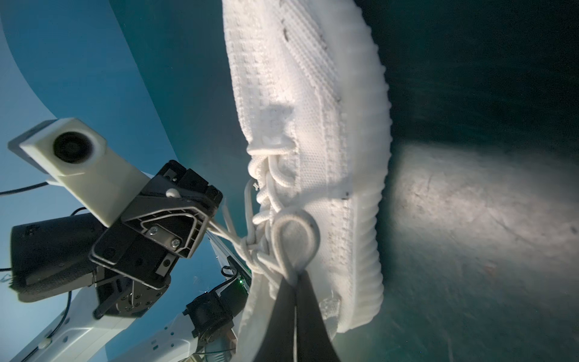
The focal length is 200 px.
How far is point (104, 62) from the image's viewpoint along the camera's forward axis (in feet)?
1.59

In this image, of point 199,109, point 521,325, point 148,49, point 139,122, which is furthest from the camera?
point 139,122

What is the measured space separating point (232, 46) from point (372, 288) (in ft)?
0.51

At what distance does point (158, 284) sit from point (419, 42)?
24.3 cm

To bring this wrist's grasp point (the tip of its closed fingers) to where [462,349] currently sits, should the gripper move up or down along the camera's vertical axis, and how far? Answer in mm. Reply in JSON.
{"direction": "down", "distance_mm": 55}

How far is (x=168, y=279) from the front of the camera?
0.665 feet

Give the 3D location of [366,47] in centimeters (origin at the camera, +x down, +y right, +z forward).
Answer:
(-4.7, 3.2, 8.8)

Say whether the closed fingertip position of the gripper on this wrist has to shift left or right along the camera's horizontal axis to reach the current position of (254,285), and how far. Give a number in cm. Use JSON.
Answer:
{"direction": "left", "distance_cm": 2.6}

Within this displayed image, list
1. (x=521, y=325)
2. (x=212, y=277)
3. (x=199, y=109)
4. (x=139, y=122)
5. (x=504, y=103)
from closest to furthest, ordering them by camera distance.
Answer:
(x=504, y=103) < (x=521, y=325) < (x=199, y=109) < (x=139, y=122) < (x=212, y=277)

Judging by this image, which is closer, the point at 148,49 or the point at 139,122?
the point at 148,49

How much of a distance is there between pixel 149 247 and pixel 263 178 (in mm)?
130

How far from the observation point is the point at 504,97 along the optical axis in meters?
0.07

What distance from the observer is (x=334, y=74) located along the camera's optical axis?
8.7cm

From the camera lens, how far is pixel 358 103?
89 millimetres

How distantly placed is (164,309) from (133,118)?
59.4 centimetres

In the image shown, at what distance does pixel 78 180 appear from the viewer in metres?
0.15

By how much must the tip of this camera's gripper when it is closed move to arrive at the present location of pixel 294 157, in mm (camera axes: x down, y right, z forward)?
(-54, 2, 16)

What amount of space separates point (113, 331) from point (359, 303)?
0.32 m

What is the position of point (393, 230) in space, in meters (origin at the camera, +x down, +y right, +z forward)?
(0.038, 0.063, 0.128)

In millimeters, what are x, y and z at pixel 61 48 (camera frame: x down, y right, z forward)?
(-238, -507, 443)

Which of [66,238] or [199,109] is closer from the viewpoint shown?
[66,238]

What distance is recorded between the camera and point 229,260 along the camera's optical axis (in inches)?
21.48

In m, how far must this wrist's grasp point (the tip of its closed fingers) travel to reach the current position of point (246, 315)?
0.07

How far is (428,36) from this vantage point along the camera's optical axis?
80mm

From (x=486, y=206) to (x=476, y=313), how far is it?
64mm

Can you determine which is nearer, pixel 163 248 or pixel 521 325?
pixel 521 325

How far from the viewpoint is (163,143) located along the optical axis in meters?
0.59
